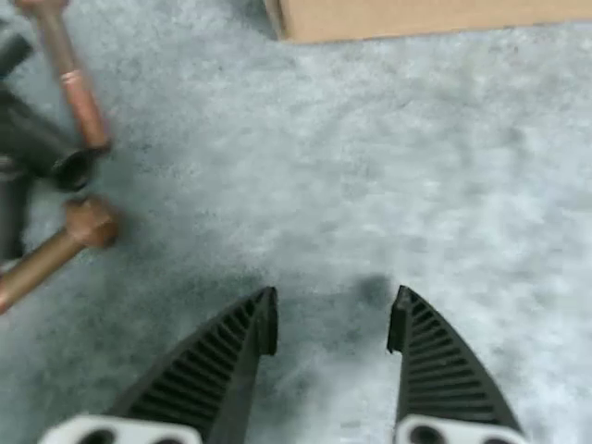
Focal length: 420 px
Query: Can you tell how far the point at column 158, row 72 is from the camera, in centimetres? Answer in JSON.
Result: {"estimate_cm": 15.3}
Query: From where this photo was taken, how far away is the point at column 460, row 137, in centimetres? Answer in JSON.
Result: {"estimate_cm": 13.7}
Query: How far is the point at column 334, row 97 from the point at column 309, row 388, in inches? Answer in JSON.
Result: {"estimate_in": 3.8}
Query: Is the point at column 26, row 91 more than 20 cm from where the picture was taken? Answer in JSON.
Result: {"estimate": false}
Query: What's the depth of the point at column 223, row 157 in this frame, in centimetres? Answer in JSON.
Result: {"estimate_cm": 14.4}
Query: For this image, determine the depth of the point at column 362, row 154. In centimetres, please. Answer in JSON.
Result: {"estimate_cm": 13.9}
